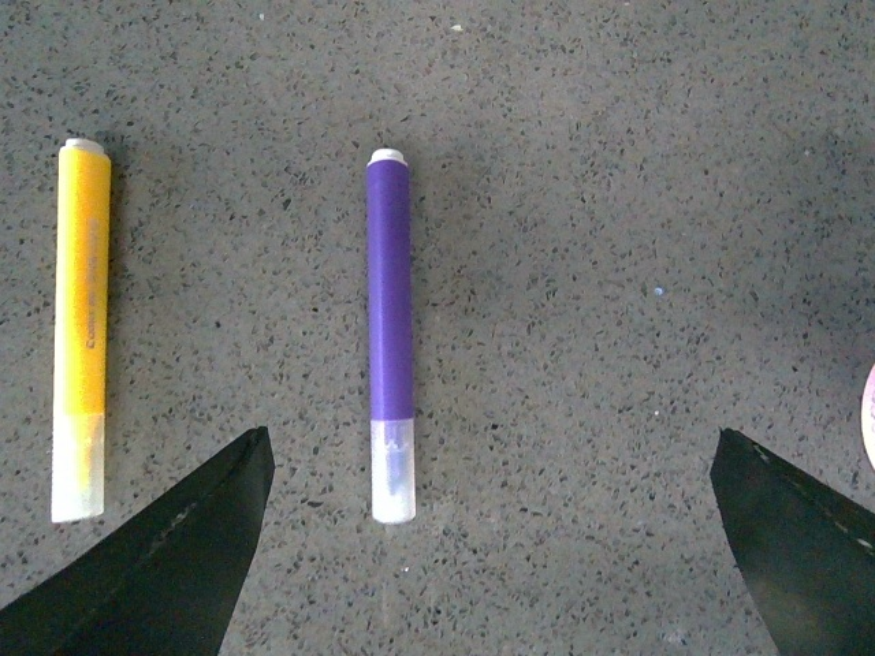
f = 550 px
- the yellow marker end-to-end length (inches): 5.2
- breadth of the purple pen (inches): 0.6
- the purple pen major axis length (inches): 5.2
